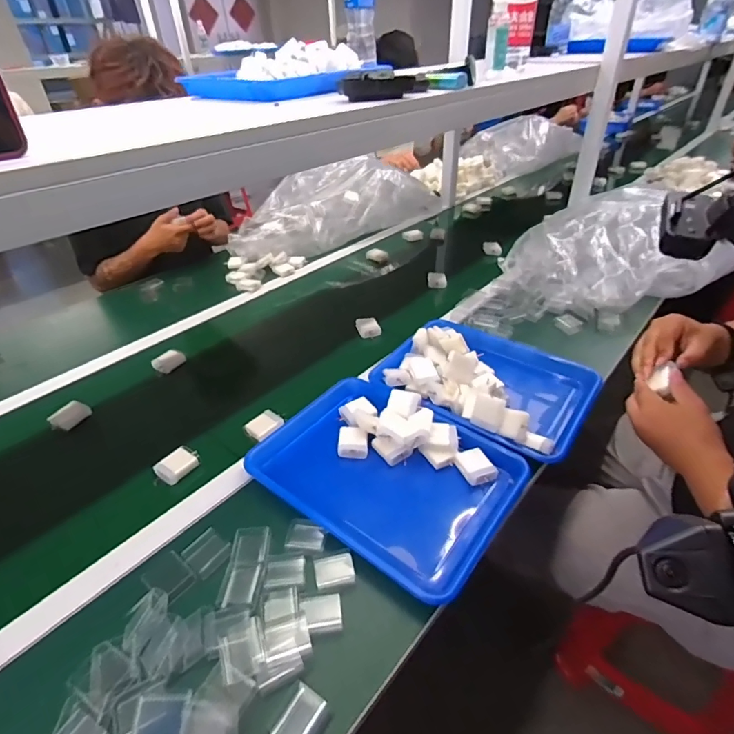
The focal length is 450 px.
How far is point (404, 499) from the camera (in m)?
0.597
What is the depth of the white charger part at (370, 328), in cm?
92.5
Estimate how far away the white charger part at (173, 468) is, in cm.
64.4
